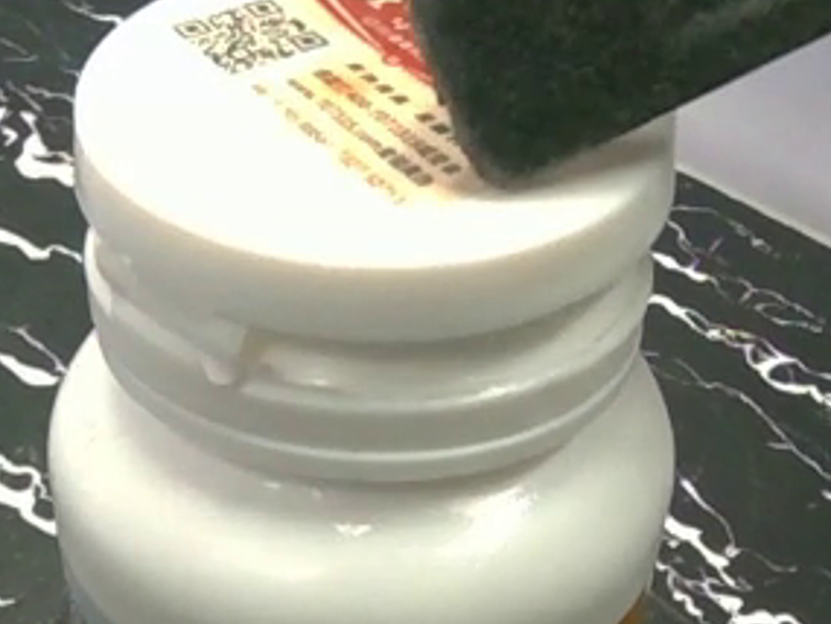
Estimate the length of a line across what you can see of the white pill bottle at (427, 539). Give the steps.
Real size ≈ 4.4 cm
Edges: (59, 539), (657, 539)
Size in pixels = 657 - 59 = 598 px
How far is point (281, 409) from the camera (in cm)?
7.6
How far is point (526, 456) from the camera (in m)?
0.082
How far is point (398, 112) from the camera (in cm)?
7.9
